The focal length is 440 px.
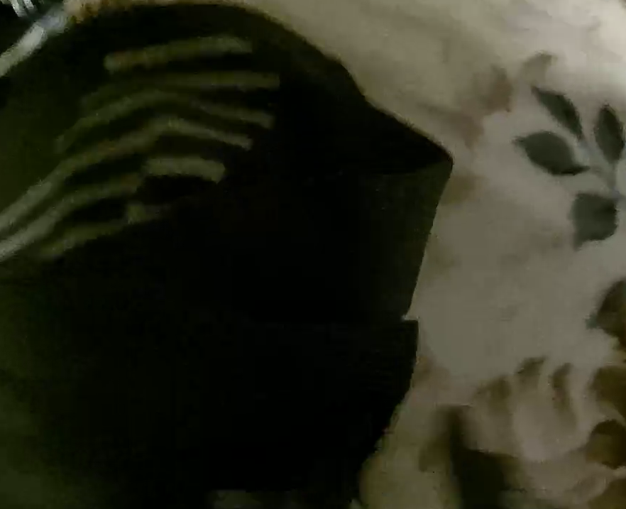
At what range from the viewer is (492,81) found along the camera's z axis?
14.2cm

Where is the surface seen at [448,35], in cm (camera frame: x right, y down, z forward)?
(5.0, -8.8, 15.0)

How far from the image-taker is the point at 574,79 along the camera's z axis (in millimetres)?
132

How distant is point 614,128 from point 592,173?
22mm

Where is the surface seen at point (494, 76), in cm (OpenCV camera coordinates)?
(6.4, -6.9, 14.2)

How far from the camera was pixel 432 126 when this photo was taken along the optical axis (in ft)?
0.487

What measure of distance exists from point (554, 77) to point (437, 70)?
0.045m

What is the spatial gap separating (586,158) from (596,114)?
0.76 inches

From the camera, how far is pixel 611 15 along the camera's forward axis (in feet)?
0.426

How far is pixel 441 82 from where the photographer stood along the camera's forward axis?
0.488 ft

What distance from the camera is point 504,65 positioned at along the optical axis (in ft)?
0.463

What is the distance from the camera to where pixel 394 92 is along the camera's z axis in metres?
0.155

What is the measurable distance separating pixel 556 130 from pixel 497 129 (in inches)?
0.85

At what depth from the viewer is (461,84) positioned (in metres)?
0.146

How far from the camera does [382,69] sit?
15.7cm

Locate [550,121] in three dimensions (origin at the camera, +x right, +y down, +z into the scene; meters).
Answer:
(0.083, -0.050, 0.134)
